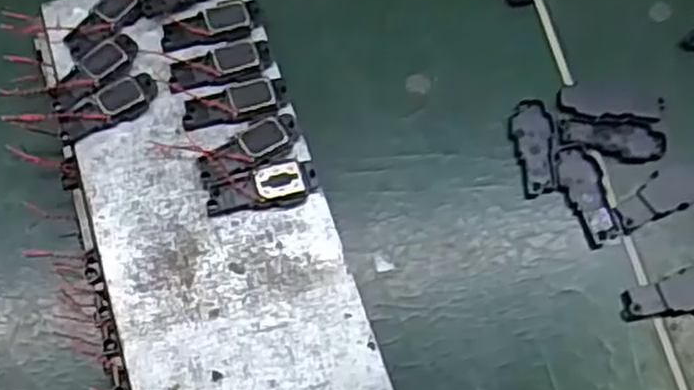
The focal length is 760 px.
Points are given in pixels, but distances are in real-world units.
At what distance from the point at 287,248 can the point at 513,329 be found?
0.09 m

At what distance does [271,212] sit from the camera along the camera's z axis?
0.26 metres

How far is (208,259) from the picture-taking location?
24.9cm

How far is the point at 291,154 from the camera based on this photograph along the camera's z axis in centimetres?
26.8

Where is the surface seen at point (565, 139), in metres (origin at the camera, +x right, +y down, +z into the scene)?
(0.082, -0.020, 0.314)

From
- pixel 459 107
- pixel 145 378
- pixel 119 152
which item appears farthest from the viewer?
pixel 459 107

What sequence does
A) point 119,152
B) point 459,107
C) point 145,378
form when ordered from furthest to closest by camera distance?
point 459,107 > point 119,152 > point 145,378

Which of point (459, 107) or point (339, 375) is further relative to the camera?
point (459, 107)

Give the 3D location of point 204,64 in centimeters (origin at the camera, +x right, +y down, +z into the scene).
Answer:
(-5.3, -4.8, 28.0)

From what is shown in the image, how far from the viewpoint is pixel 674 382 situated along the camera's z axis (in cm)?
27.7

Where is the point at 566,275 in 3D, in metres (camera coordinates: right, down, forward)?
(0.078, 0.030, 0.290)

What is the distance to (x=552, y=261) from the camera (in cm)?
29.3

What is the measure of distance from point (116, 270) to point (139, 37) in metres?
0.09

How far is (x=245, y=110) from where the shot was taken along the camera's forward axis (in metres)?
0.27

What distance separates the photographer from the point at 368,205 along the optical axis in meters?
0.29

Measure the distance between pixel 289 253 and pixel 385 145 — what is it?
73mm

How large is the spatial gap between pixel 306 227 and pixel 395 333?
52mm

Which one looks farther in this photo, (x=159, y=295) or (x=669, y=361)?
(x=669, y=361)

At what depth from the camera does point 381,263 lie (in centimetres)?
28.5

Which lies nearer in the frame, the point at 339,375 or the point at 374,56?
the point at 339,375

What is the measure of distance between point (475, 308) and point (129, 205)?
0.13 metres

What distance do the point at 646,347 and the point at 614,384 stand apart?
19 mm

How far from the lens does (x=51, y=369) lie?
9.98 inches
